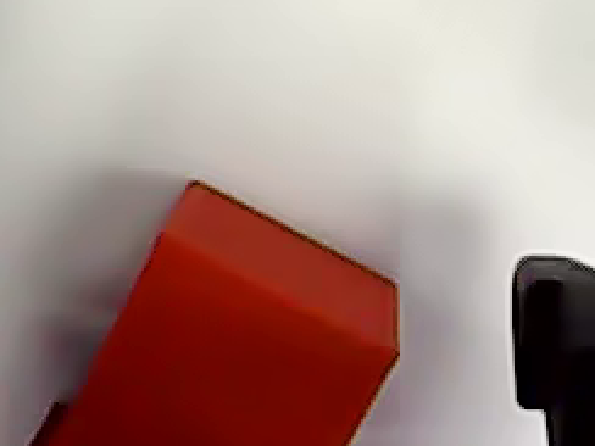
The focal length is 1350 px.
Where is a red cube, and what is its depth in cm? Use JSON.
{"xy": [247, 357], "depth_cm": 11.2}
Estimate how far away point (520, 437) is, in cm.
12.8
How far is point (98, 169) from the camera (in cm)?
12.7
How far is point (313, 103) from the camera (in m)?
0.124
